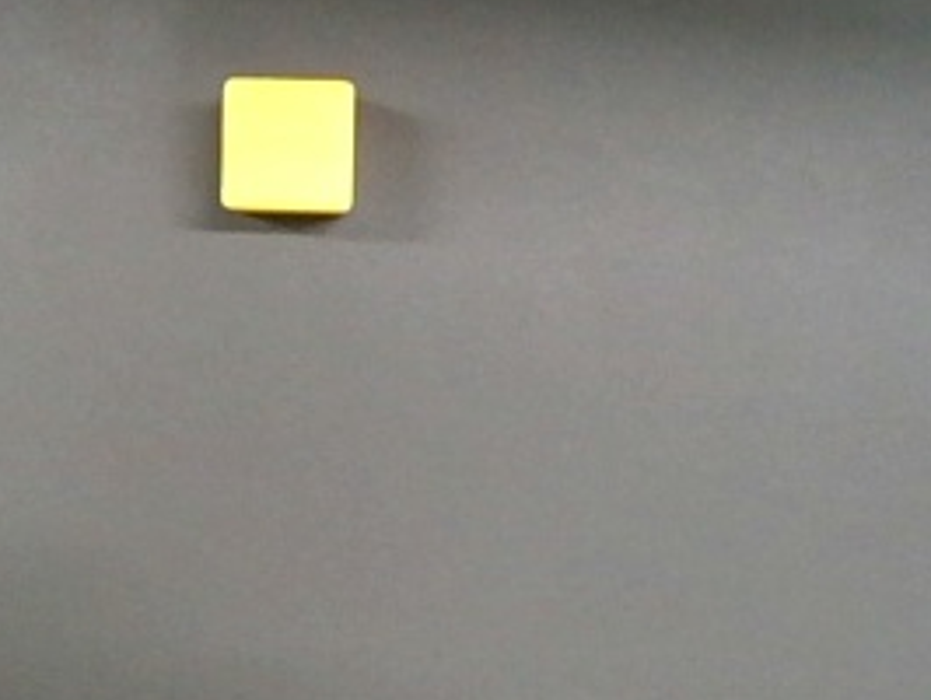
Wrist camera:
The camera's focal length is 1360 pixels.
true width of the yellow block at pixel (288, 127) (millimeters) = 50
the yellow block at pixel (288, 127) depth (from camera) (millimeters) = 521
